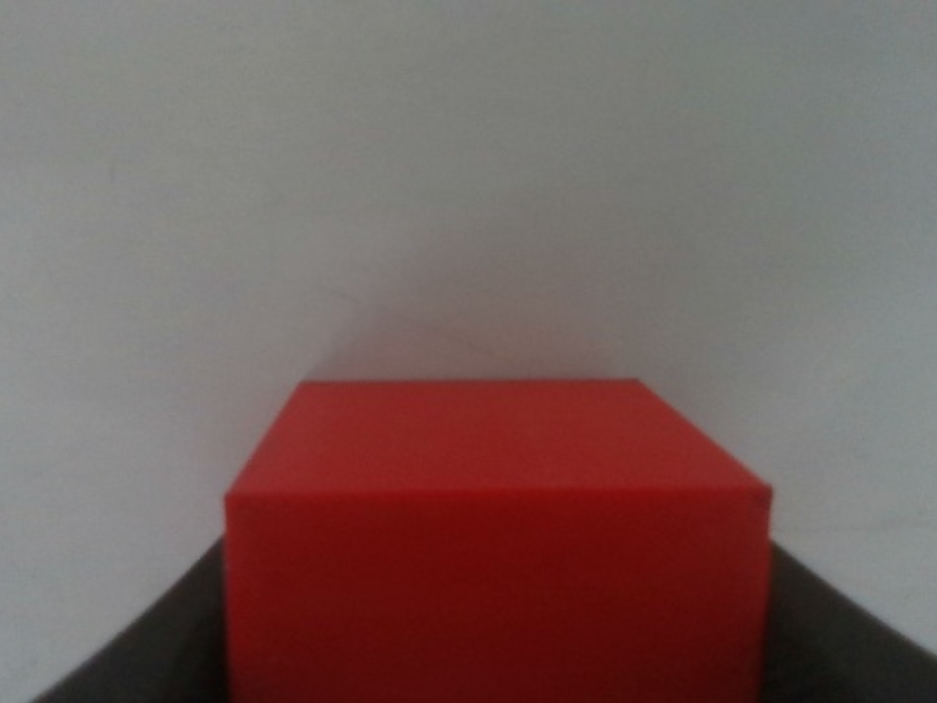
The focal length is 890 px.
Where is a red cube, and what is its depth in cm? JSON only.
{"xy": [499, 548], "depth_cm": 8.6}
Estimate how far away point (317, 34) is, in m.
0.125
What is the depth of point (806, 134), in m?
0.137
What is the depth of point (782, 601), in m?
0.089
